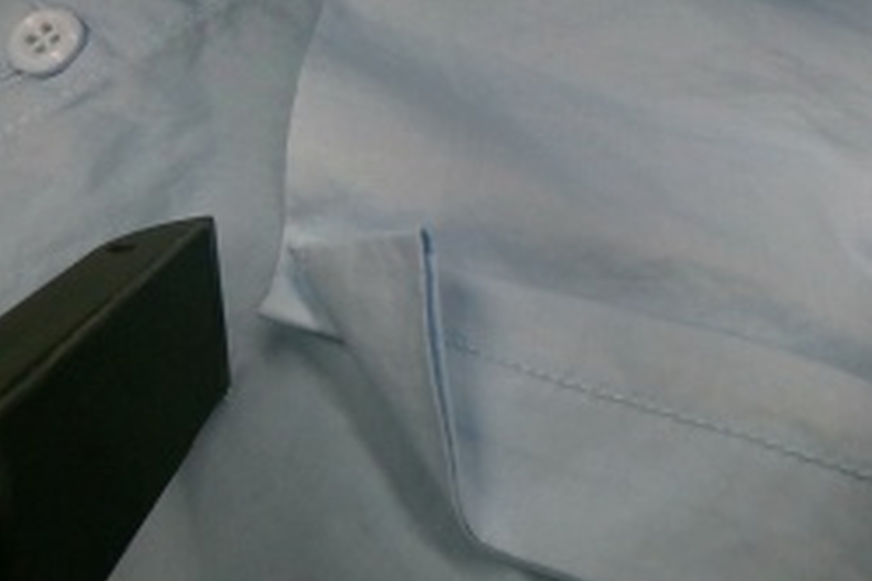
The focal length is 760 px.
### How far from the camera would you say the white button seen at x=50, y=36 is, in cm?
10.4

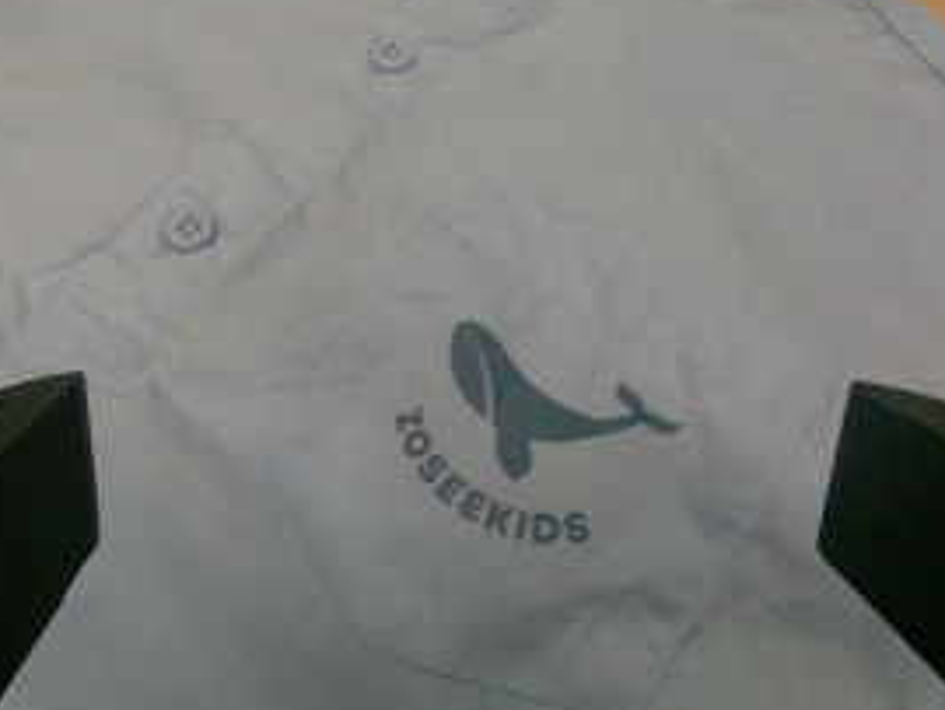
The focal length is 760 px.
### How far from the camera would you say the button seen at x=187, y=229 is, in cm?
17.9

